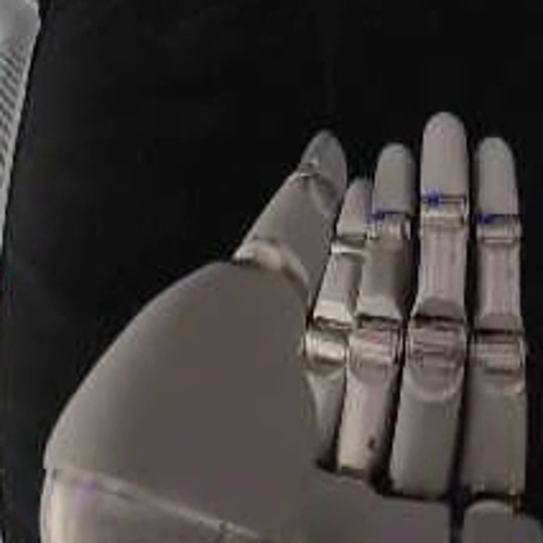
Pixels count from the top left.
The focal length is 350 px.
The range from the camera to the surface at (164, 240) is 30 in.
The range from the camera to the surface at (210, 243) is 29 in.
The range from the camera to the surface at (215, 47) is 31 in.
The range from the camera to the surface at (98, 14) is 42 in.
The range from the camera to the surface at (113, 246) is 33 in.
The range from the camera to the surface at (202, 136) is 30 in.
